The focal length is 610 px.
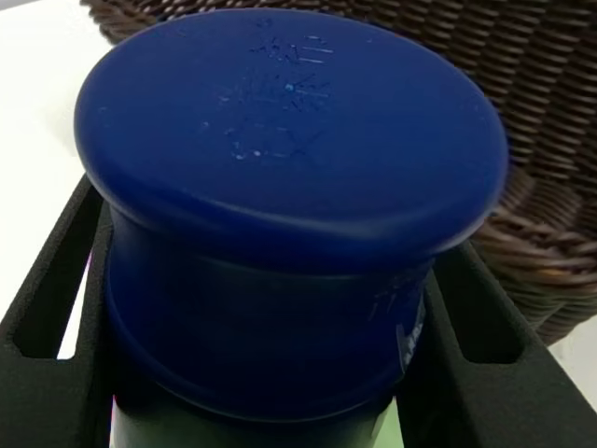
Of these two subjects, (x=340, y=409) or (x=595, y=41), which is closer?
(x=340, y=409)

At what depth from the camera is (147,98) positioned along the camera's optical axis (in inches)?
3.03

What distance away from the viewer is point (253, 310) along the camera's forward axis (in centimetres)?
7.4

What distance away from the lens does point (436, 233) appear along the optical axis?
0.070m

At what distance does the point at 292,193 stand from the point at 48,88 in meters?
0.397

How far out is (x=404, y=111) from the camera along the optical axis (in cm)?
8.2

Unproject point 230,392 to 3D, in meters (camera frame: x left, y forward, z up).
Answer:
(0.010, 0.084, -0.023)

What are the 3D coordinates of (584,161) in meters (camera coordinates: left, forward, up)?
(-0.148, 0.350, 0.034)

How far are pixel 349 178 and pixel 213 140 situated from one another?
17mm

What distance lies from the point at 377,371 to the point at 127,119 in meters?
0.049

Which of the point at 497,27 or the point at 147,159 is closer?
the point at 147,159

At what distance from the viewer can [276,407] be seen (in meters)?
0.085

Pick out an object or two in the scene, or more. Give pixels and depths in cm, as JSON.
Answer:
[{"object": "dark blue cap", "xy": [289, 138], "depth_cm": 7.5}]

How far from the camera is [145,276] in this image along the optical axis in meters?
0.079

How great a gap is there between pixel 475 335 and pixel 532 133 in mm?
286

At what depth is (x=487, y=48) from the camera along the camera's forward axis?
1.187 feet

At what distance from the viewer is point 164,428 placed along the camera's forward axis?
94 millimetres
